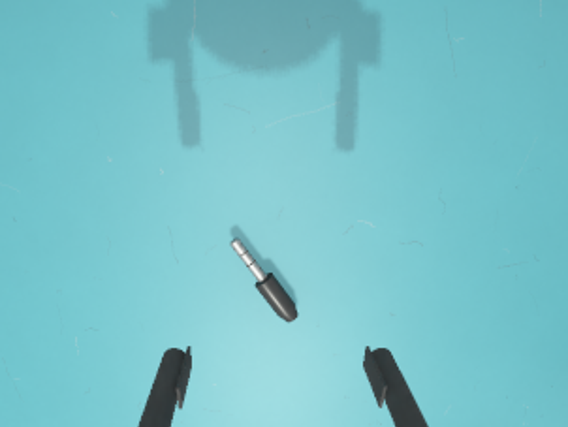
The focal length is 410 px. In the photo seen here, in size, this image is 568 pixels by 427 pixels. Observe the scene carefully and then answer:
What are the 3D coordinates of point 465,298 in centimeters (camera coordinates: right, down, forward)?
(12.5, 5.4, 25.5)

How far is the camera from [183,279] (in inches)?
9.53

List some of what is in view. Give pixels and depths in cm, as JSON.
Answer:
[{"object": "plug", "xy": [268, 284], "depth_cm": 23.2}]

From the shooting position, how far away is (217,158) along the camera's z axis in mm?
227

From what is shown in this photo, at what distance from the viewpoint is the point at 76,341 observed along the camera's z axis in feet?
0.815

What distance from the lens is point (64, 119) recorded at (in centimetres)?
21.6

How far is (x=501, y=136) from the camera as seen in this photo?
23.2 centimetres

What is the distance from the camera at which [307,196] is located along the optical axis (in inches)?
9.25

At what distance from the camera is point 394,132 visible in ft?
0.752

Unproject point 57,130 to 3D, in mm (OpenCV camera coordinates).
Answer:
(-135, -54, 217)

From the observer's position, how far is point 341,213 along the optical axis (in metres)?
0.238
